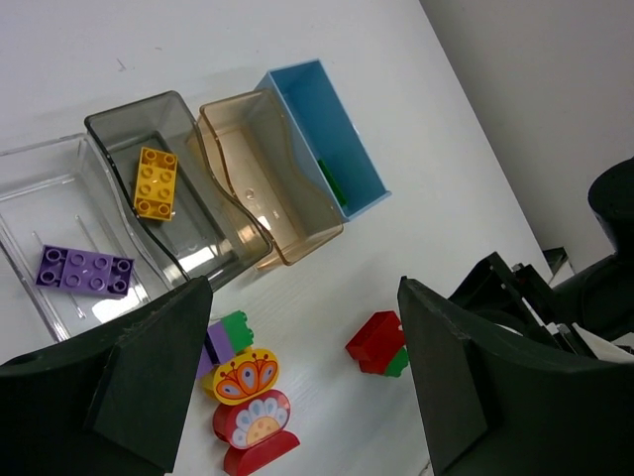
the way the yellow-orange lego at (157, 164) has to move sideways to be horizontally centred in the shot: right.
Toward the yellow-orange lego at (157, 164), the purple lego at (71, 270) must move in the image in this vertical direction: up.
